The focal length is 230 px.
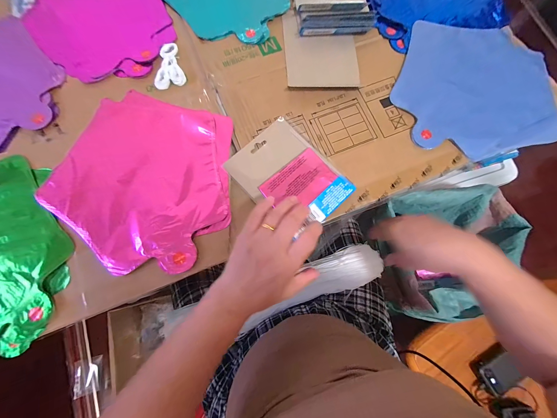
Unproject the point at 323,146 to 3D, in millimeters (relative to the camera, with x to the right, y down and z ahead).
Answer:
(65, -91, 342)

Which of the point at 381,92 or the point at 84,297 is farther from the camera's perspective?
the point at 381,92

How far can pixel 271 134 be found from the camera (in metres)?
0.34

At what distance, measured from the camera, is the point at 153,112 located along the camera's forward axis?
13.71 inches

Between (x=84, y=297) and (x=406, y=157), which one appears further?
(x=406, y=157)

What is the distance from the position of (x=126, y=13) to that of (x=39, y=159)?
0.944 feet

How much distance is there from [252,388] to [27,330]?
0.944 ft

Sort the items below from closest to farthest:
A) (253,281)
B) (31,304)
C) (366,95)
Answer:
(253,281)
(31,304)
(366,95)

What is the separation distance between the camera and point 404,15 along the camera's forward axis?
39.8cm

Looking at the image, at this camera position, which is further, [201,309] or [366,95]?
[366,95]

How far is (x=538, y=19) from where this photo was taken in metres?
1.46

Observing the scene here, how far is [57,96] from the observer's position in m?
0.36

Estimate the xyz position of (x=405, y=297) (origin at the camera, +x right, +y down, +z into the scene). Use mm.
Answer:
(295, 206, 544)

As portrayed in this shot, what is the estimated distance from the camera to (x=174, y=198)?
31.2cm

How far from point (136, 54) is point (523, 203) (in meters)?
2.00

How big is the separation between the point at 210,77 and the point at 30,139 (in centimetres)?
27.1

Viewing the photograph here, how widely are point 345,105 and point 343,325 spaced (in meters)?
0.36

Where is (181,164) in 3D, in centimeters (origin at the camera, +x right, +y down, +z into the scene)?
(-13.5, -6.1, 32.6)

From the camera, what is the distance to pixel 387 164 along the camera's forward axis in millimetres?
342

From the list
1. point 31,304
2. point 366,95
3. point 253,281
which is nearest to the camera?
point 253,281

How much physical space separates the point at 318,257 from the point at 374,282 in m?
0.13

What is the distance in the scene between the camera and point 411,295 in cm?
52.7

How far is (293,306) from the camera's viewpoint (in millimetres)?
464
